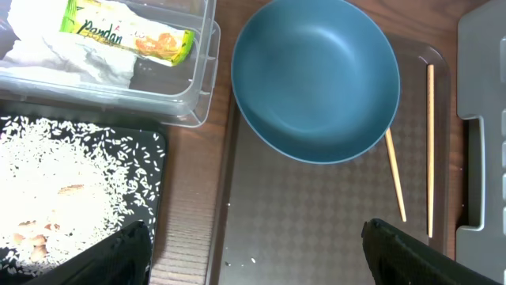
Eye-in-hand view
distance from fingertips to the light blue bowl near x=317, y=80? Answer in inches. Answer in JSON. -> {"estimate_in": 11.2}
How far are the fingers' ends from the yellow-green wrapper? Answer in inches. Answer in JSON. -> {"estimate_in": 12.2}
If the end effector should aim straight at the white tissue, what in-plane move is needed? Answer in inches. Answer in JSON. Count right and down as positive. -> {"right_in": -8.2, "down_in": -1.4}
Would a 13 in advance of the TCP along its approach vector fall short of the white tissue? Answer in JSON. -> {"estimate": false}
